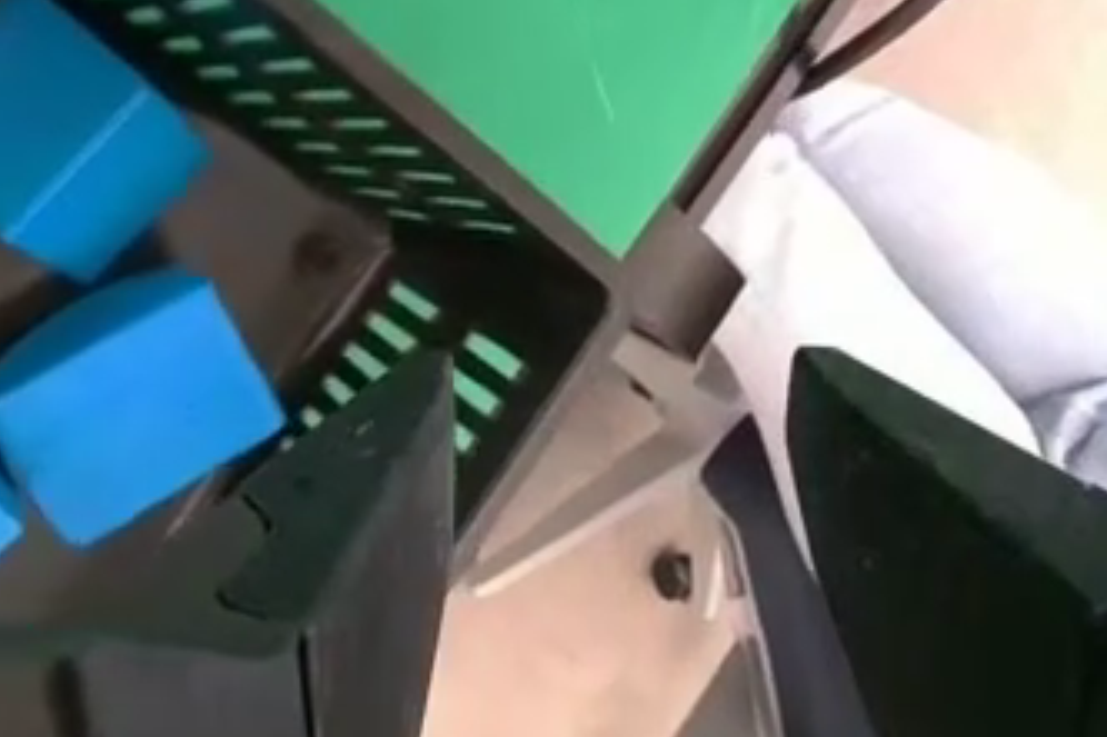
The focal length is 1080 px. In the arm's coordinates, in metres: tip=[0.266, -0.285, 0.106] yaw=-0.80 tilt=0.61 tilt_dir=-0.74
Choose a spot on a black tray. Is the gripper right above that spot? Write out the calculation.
Black tray: pixel (438, 261)
Spot straight below the gripper: (246, 185)
Offset right in the picture: about 0.026 m
Offset up in the picture: about -0.014 m
Picture right, in the arm's axes = (cos(yaw), sin(yaw)) = (cos(-0.80), sin(-0.80)) = (0.697, -0.717)
Picture up, in the arm's axes = (-sin(yaw), cos(yaw)) = (0.717, 0.697)
Move = offset right * picture right + offset up * picture up = 0.026 * (0.697, -0.717) + (-0.014) * (0.717, 0.697) = (0.008, -0.028) m
Goal = tip + move = (0.266, -0.285) + (0.008, -0.028) = (0.274, -0.313) m
Length of the move = sqrt(0.008^2 + (-0.028)^2) = 0.029 m
Lined up (within 0.02 m)? 0.029 >= 0.02, so no
